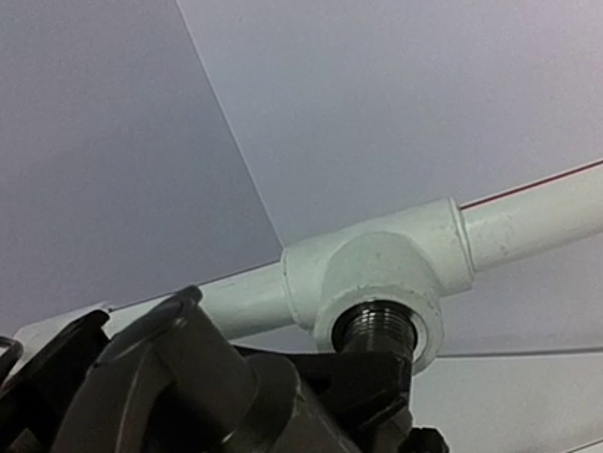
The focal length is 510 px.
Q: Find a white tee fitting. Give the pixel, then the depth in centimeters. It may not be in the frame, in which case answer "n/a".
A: <374, 269>, 14 centimetres
